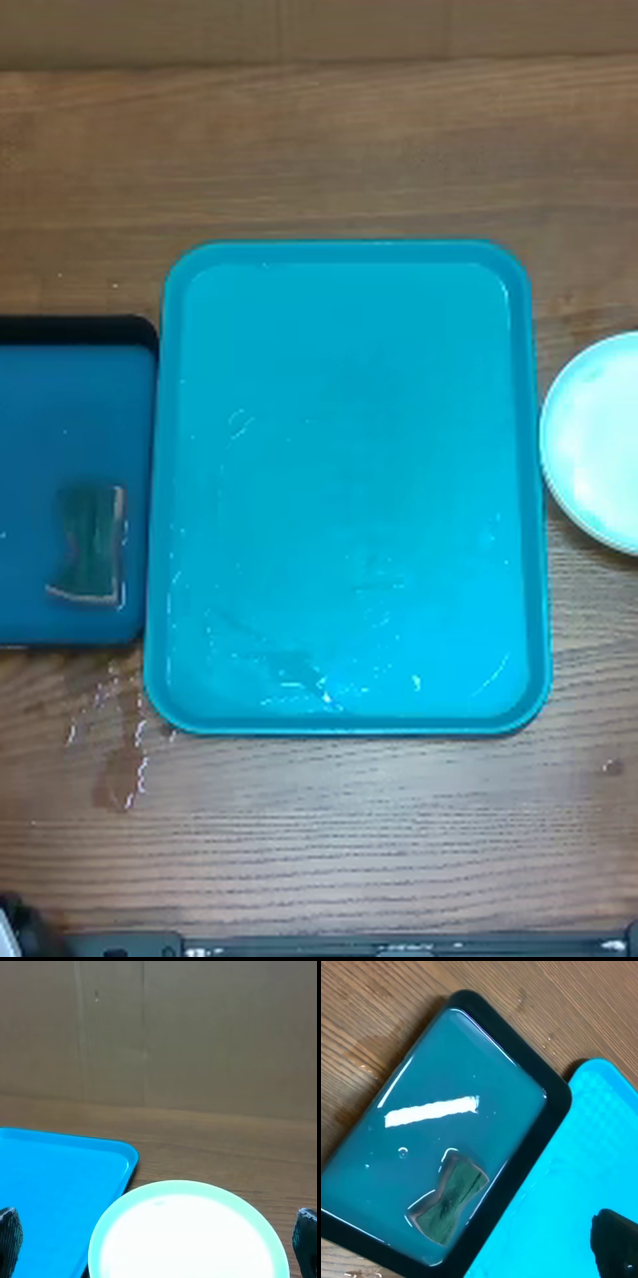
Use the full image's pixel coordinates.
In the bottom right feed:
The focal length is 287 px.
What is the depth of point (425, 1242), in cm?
32.1
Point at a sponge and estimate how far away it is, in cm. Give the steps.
Pixel: (451, 1196)
Edge pixels: (423, 1233), (472, 1160)
Apparent span = √((472 - 423)² + (1233 - 1160)²) = 88 px
Physical span ≈ 9.4 cm
Depth = focal length · physical span / apparent span = 287 · 9.4 / 88 = 30.7 cm
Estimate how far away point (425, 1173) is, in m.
0.315
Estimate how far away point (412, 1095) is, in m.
0.301
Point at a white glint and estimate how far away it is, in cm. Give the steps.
Pixel: (432, 1112)
Edge pixels: (384, 1119), (478, 1103)
Apparent span = √((478 - 384)² + (1119 - 1103)²) = 95 px
Physical span ≈ 10.6 cm
Depth = focal length · physical span / apparent span = 287 · 10.6 / 95 = 32.0 cm
